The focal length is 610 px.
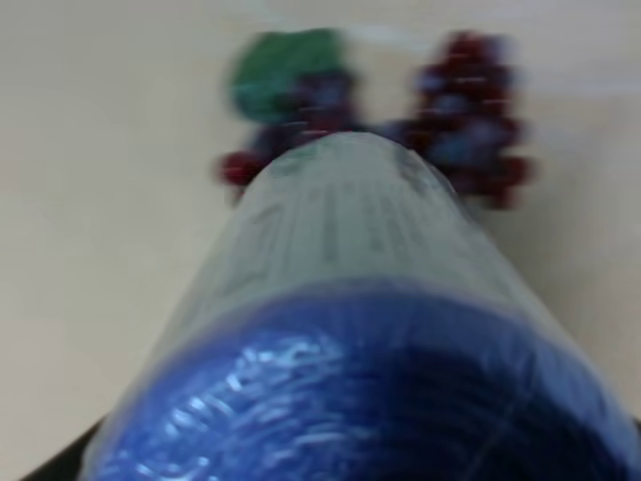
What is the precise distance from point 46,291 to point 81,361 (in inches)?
1.59

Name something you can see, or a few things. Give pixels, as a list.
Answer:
- roll [361,320]
- grapes [461,111]

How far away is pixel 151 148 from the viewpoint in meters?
0.316

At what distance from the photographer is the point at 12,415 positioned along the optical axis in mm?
313

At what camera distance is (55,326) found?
316 millimetres

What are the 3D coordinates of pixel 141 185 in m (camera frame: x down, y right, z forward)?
(-0.030, -0.095, 0.316)

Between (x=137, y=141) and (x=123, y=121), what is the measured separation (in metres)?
0.012

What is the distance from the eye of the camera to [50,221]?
311mm

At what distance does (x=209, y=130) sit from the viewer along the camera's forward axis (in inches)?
12.36

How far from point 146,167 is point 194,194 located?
2.8 centimetres

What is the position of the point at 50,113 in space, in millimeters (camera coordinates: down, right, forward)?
(-65, -138, 307)

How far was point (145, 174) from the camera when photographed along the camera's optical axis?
1.037 ft

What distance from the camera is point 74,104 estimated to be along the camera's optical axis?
0.307 metres

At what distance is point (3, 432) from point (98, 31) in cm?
20.9

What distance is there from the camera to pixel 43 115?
0.306 m
